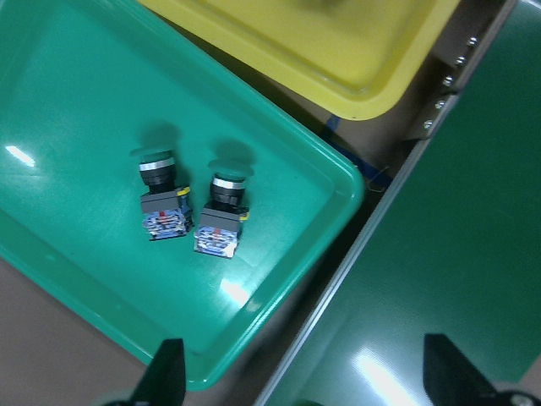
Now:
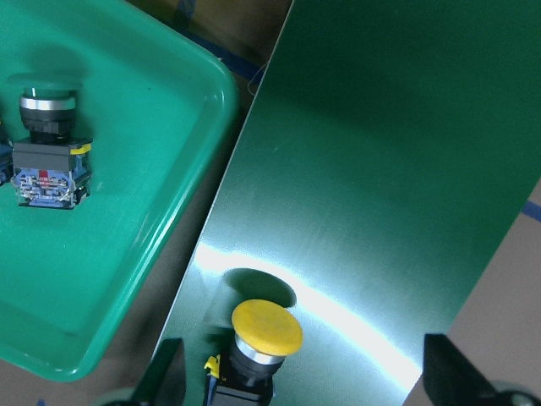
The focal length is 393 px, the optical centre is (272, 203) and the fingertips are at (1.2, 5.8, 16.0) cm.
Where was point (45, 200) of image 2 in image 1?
[213, 250]
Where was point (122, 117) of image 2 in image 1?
[271, 194]
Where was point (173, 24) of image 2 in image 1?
[321, 134]
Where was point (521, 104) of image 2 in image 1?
out of view
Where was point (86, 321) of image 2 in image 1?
[211, 345]
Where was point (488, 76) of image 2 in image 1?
out of view
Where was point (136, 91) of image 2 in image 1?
[285, 178]
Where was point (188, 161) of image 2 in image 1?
[318, 233]
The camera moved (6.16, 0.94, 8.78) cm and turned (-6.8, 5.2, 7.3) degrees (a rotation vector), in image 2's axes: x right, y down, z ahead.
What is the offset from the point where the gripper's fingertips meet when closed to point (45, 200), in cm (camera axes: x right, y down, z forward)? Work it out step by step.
In image 1: (213, 250)
Lens distortion: small
With the camera's turn undone = (213, 250) rotated by (6.8, -5.2, -7.3) degrees = (180, 213)
Disparity in x = 180 - 45 = 135 px
Pixels from centre = 180 - 272 = -92 px
Depth = (focal length * move right - pixels from centre * move ahead) / disparity = (393 * 6.16 - (-92) * 8.78) / 135 = (2420.88 - (-807.76)) / 135 = 3228.64 / 135 = 23.9 cm
Right of the camera = (x - centre x) * depth / focal length = (45 - 272) * 23.9 / 393 = -13.8 cm
Down from the camera = (y - centre y) * depth / focal length = (200 - 203) * 23.9 / 393 = -0.2 cm
From the fingertips = (right, down, depth) - fingertips = (-13.8, -0.2, 23.9) - (1.2, 5.8, 16.0) = (-15.0, -6.0, 7.9) cm
Between the fingers? no
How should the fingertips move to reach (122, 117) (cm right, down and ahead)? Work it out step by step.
In image 1: (271, 194)
Lens distortion: small
With the camera's turn undone = (271, 194) rotated by (6.8, -5.2, -7.3) degrees = (231, 149)
Disparity in x = 231 - 122 = 109 px
Pixels from centre = 231 - 272 = -41 px
Depth = (focal length * move right - pixels from centre * move ahead) / disparity = (393 * 6.16 - (-41) * 8.78) / 109 = (2420.88 - (-359.98)) / 109 = 2780.86 / 109 = 25.5 cm
Right of the camera = (x - centre x) * depth / focal length = (122 - 272) * 25.5 / 393 = -9.7 cm
Down from the camera = (y - centre y) * depth / focal length = (117 - 203) * 25.5 / 393 = -5.6 cm
From the fingertips = (right, down, depth) - fingertips = (-9.7, -5.6, 25.5) - (1.2, 5.8, 16.0) = (-10.9, -11.4, 9.5) cm
Between the fingers? no
